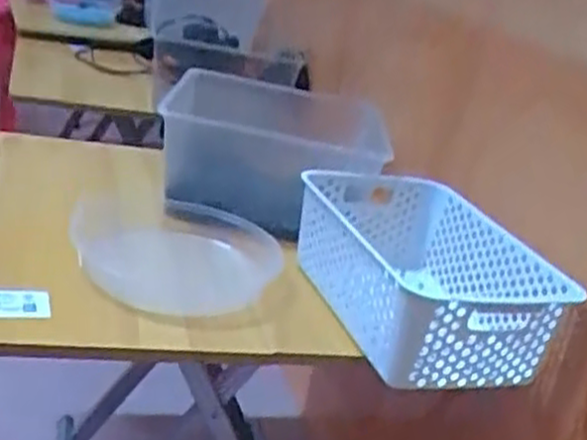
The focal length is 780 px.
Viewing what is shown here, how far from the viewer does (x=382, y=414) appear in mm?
1339

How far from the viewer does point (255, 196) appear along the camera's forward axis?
1008 mm

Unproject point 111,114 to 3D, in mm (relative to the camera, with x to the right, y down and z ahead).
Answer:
(-373, -216, 1600)

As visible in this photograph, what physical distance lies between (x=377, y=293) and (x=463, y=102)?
0.303 meters

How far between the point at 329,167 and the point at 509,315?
32.2 centimetres

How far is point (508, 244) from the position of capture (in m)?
0.848

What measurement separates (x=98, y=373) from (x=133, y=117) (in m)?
0.598

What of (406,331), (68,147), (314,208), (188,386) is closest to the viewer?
(406,331)

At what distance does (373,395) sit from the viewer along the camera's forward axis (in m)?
1.356

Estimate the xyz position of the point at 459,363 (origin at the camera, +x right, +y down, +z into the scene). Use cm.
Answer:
(15.4, 13.3, 72.8)

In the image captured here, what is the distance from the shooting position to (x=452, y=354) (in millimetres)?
720

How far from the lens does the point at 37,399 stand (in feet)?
4.123

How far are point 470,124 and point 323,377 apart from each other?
0.620 meters

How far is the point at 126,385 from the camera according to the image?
117.5cm

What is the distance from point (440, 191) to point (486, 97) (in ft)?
0.402

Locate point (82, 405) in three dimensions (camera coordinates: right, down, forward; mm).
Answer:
(-334, 295, 1238)

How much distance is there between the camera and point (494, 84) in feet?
2.974

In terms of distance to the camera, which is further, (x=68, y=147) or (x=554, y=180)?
(x=68, y=147)

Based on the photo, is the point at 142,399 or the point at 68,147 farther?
the point at 68,147

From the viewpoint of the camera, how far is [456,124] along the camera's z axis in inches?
37.64

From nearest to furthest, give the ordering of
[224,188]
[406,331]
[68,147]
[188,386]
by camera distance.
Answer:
[406,331] → [224,188] → [188,386] → [68,147]

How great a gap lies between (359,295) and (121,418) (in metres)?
0.597
